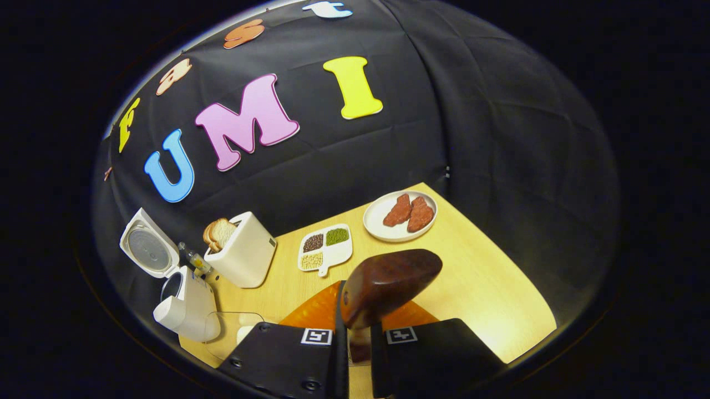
- Give me the range from the camera to the spot at pixel (x=430, y=138). Answer in a sentence.
- That's 69.1 cm.
- The spot at pixel (x=221, y=264) or the spot at pixel (x=490, y=154), farther from camera? Tell me briefly.
- Looks like the spot at pixel (x=490, y=154).
- How far back is the spot at pixel (x=334, y=122) relative to the spot at pixel (x=290, y=292), as seen by the camera? Answer in a sentence.
- My estimate is 20.8 cm.
- Estimate the distance between the camera and the spot at pixel (x=486, y=209). Tell me briefly.
- 65.8 cm or so.
- The spot at pixel (x=289, y=103) — depth? Tell me briefly.
- Roughly 49.1 cm from the viewpoint.
